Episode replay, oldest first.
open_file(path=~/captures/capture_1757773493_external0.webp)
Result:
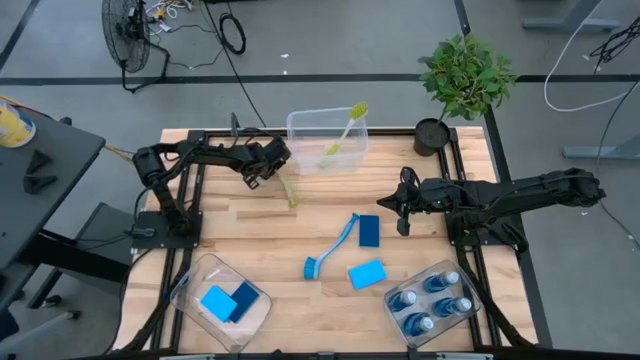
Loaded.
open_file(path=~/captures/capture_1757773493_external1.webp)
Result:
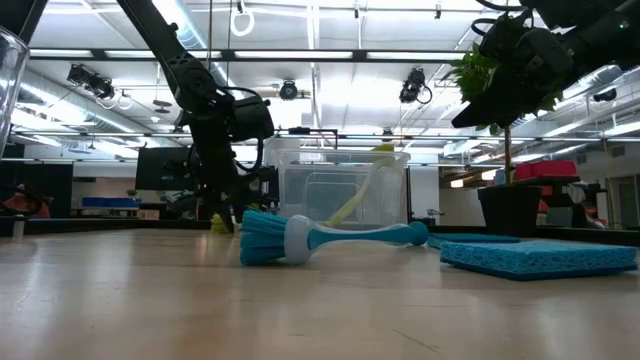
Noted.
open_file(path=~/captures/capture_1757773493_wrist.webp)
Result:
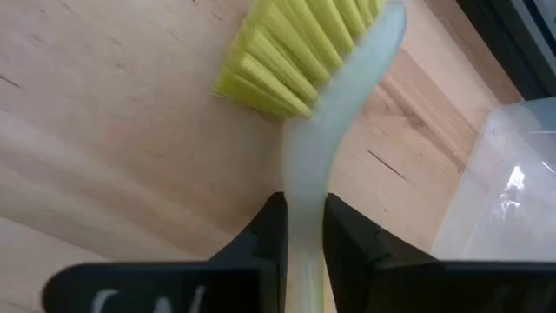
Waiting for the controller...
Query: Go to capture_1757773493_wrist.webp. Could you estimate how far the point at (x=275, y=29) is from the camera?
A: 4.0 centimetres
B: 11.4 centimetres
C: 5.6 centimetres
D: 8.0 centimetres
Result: D
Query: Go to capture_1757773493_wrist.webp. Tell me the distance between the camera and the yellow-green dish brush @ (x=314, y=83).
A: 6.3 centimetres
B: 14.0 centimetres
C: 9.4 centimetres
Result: C
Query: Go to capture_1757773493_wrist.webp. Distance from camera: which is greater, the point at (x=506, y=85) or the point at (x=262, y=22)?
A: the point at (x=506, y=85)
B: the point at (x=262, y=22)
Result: A
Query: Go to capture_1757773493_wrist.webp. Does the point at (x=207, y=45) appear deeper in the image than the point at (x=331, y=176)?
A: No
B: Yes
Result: A
